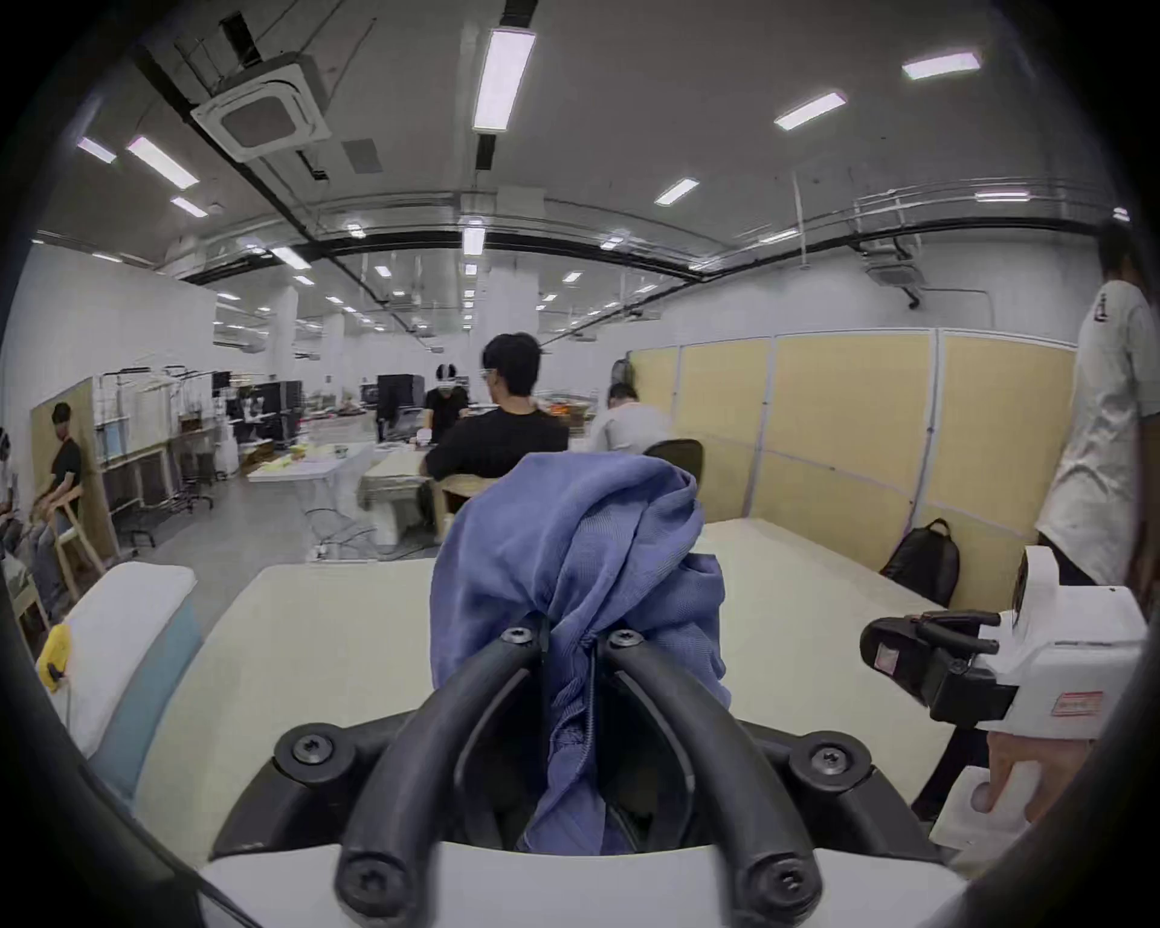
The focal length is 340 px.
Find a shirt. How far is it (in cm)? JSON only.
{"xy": [485, 446], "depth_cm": 112.9}
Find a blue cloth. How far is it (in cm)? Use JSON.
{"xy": [577, 559], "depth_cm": 9.7}
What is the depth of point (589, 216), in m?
6.144
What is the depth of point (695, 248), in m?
6.943
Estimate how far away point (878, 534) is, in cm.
109.7
